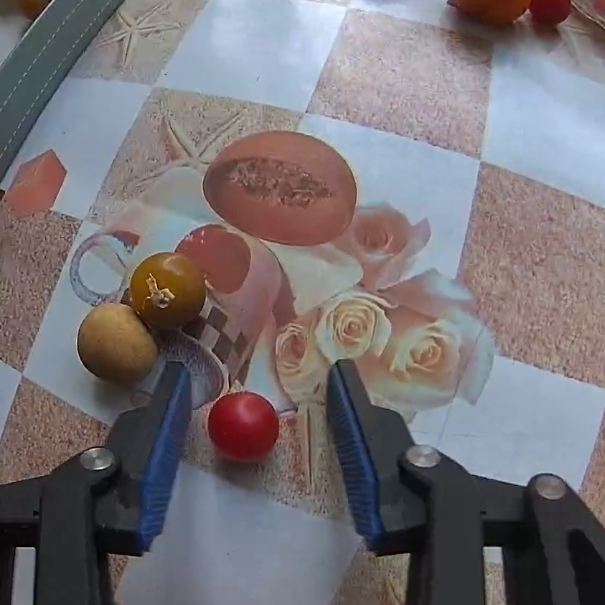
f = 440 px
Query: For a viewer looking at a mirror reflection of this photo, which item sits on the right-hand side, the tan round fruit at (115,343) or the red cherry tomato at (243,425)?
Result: The tan round fruit.
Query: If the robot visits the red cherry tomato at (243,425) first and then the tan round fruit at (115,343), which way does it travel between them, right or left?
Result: Left.
